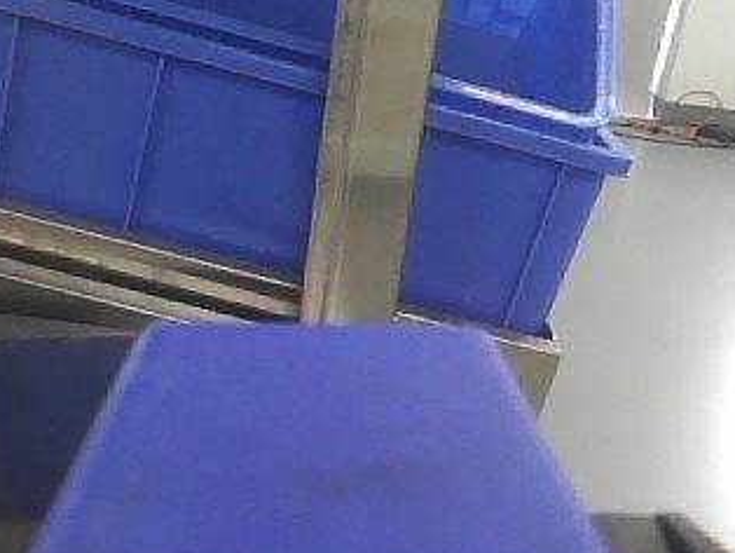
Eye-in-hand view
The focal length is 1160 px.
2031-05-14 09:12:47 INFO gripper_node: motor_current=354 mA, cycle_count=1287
Q: How far is the surface at x=431, y=352 from where the picture was taken? Give it in m. Roughly is fine.
A: approx. 0.11 metres
Q: I want to know how far the surface at x=527, y=87 is from the blue bin at x=268, y=64. Give it in m. Roughly is fine.
A: approx. 0.37 metres
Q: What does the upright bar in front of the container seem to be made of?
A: It seems to be made of metal.
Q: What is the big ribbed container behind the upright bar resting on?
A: A metal rack or frame
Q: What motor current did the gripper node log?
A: 354 mA
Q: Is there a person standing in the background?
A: No, there is no person in view.
